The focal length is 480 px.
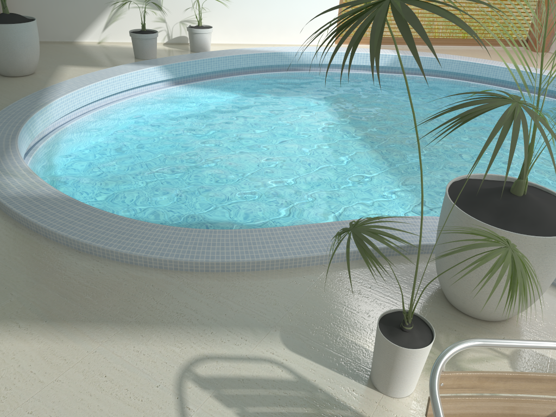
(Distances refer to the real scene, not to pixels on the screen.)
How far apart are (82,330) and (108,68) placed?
4.73 m

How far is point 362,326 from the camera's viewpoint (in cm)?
254

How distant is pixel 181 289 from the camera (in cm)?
272

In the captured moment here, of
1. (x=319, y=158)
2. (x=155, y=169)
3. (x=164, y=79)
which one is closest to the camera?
(x=155, y=169)

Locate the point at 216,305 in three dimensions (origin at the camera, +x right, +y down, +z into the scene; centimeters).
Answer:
(-34, 53, 262)

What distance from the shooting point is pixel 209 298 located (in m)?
2.67

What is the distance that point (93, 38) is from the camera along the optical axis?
25.5 ft

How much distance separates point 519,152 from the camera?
5.48 m

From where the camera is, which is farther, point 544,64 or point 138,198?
point 544,64

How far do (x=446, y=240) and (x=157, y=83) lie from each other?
17.4 feet

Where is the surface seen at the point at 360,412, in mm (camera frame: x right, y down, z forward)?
(358, 885, 2085)

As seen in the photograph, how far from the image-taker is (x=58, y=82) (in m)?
5.62

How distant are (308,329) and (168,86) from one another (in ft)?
17.4

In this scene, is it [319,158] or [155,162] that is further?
[319,158]

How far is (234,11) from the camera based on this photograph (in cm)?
804

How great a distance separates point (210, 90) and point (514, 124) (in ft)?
19.4

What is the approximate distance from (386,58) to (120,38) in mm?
4398

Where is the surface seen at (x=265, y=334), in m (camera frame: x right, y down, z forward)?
(-0.06, 0.64, 2.45)

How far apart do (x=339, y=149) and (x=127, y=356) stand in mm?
3558

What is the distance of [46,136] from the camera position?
5.11 m

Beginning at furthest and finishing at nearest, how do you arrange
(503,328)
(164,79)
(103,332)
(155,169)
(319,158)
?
(164,79)
(319,158)
(155,169)
(503,328)
(103,332)

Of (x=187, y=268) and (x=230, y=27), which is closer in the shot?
(x=187, y=268)

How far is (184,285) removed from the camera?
108 inches
